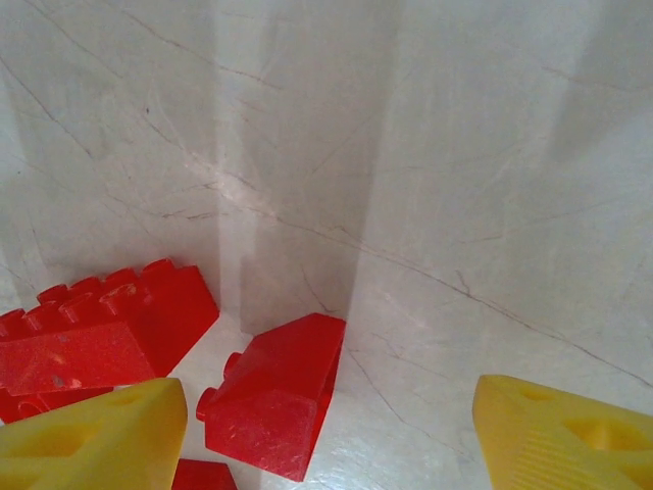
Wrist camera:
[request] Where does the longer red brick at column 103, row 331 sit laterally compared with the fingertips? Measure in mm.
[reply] left: 56 mm
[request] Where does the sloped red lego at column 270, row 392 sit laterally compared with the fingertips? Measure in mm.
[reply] left: 14 mm
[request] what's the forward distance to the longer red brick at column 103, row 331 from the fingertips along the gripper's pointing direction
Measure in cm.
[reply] 1.2 cm
